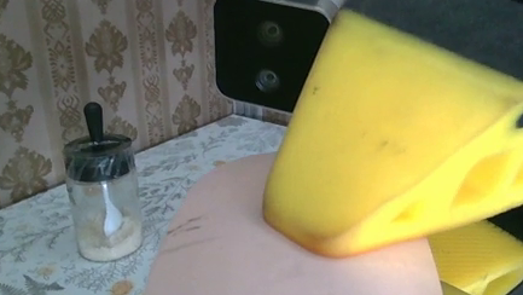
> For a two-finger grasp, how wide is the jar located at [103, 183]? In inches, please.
The jar located at [103, 183]: about 2.4 inches.
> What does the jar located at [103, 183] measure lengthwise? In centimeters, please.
I'd guess 11.5 centimeters.
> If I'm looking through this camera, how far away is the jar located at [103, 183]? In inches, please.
The camera is 16.7 inches from the jar located at [103, 183].
